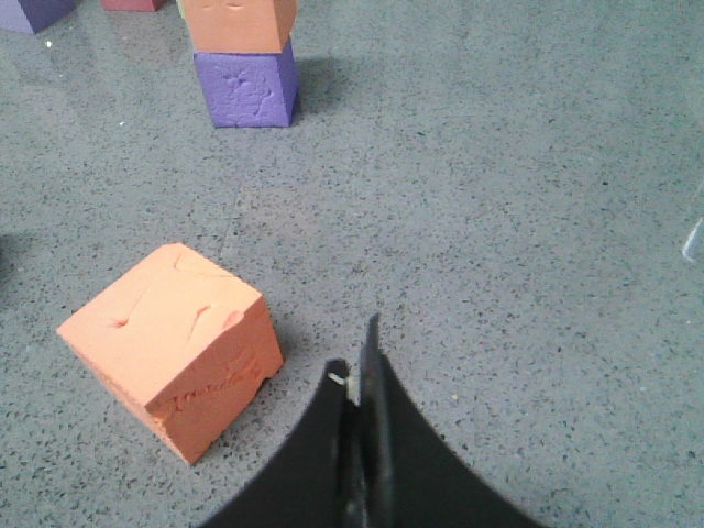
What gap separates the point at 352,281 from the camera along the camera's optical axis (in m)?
0.307

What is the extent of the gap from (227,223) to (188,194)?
4.3 cm

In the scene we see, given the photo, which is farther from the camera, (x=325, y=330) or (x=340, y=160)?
(x=340, y=160)

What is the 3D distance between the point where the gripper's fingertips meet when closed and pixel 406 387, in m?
0.151

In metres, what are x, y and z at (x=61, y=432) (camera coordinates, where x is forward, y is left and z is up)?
(0.258, 0.136, -0.086)

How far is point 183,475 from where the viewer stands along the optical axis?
240mm

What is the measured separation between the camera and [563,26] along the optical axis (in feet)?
1.581

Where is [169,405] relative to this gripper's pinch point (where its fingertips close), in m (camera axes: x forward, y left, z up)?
(0.093, 0.072, -0.027)

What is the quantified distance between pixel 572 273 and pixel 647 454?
100 millimetres

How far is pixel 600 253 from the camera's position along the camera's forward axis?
12.15 inches

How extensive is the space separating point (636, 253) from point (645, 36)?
25.6 cm

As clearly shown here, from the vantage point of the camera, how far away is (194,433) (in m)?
0.232

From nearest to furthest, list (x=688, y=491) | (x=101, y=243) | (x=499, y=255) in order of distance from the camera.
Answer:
(x=688, y=491) → (x=499, y=255) → (x=101, y=243)

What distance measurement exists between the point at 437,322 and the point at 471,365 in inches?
1.14

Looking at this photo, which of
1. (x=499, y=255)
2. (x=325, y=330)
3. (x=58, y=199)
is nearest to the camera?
(x=325, y=330)

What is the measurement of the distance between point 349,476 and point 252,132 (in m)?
0.355

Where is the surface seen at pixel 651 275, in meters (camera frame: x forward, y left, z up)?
(0.296, -0.164, -0.013)

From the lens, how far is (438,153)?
0.377 metres

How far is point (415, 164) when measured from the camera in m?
0.372

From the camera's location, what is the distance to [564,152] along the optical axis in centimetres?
36.9

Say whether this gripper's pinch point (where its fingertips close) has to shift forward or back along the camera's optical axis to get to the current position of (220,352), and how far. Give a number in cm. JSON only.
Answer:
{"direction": "forward", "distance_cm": 10.6}

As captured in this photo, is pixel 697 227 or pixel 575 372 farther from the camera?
pixel 697 227

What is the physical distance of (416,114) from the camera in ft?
1.345

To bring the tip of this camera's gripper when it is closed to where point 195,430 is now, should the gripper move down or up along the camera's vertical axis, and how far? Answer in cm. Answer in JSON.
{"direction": "down", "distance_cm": 4.4}

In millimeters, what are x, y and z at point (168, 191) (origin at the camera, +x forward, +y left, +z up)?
(369, 122, 40)

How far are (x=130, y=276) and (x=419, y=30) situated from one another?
36.9 cm

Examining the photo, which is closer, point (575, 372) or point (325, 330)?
point (575, 372)
